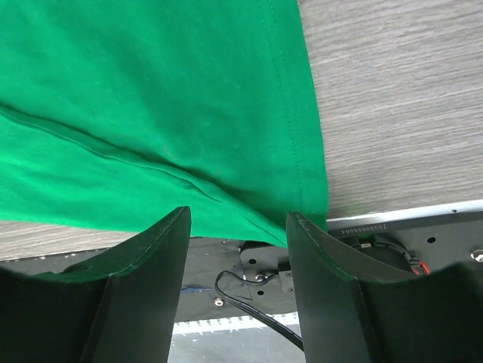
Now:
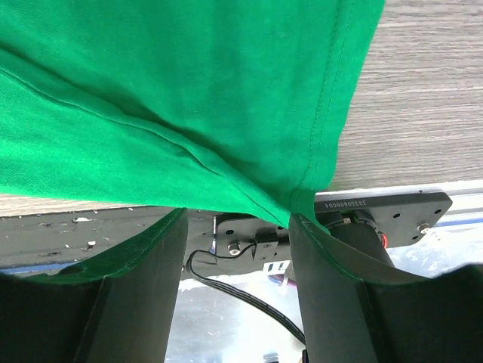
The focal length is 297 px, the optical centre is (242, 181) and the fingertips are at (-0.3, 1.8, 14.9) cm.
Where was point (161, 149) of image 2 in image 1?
[174, 184]
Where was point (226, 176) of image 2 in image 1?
[225, 202]
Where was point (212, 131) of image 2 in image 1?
[208, 166]
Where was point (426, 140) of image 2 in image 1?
[424, 152]
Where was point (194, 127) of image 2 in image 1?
[194, 165]
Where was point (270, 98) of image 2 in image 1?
[247, 135]
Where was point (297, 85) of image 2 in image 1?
[266, 121]
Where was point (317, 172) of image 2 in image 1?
[311, 195]
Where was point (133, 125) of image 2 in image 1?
[151, 167]
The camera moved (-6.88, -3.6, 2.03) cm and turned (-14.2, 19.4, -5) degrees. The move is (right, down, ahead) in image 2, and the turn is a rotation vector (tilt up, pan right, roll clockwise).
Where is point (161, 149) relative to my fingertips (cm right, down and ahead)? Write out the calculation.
In image 1: (174, 184)
Lens distortion: small
Corrected for the turn = (174, 184) rotated by (14.2, -19.4, 5) degrees = (53, 91)
Shift in x = 53 − 161 = -108 px
Pixels from centre = 53 − 242 = -189 px
Depth = (focal length × move right − pixels from centre × move ahead) ÷ shift = (297 × (-6.88) − (-189) × 2.03) ÷ (-108) = (-2043.36 − (-383.67)) ÷ (-108) = -1659.69 ÷ (-108) = 15.4 cm
Right of the camera = (x − centre x) × depth ÷ focal length = (161 − 242) × 15.4 ÷ 297 = -4.2 cm
Down from the camera = (y − centre y) × depth ÷ focal length = (149 − 181) × 15.4 ÷ 297 = -1.7 cm
Offset = (right, down, depth) − fingertips = (-4.2, -1.7, 15.4) − (-0.3, 1.8, 14.9) = (-3.9, -3.5, 0.5) cm
Between the fingers? no
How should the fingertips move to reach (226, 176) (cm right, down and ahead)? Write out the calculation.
In image 1: (225, 202)
Lens distortion: small
Corrected for the turn = (225, 202) rotated by (14.2, -19.4, 5) degrees = (118, 119)
Shift in x = 118 − 226 = -108 px
Pixels from centre = 118 − 242 = -124 px
Depth = (focal length × move right − pixels from centre × move ahead) ÷ shift = (297 × (-6.88) − (-124) × 2.03) ÷ (-108) = (-2043.36 − (-251.72)) ÷ (-108) = -1791.64 ÷ (-108) = 16.6 cm
Right of the camera = (x − centre x) × depth ÷ focal length = (226 − 242) × 16.6 ÷ 297 = -0.9 cm
Down from the camera = (y − centre y) × depth ÷ focal length = (176 − 181) × 16.6 ÷ 297 = -0.3 cm
Offset = (right, down, depth) − fingertips = (-0.9, -0.3, 16.6) − (-0.3, 1.8, 14.9) = (-0.6, -2.1, 1.7) cm
Between the fingers? no
